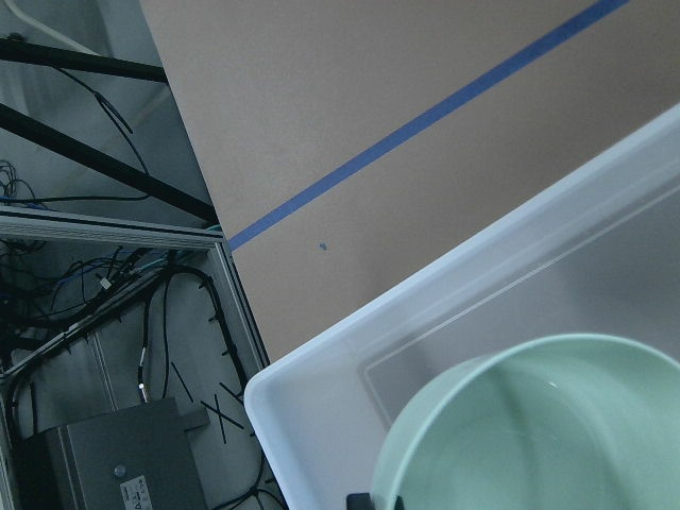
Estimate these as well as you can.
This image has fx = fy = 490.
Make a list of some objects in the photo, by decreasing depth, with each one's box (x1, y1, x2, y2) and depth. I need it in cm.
- gray metal box: [14, 398, 206, 510]; 107.0 cm
- white plastic bin: [245, 105, 680, 510]; 26.4 cm

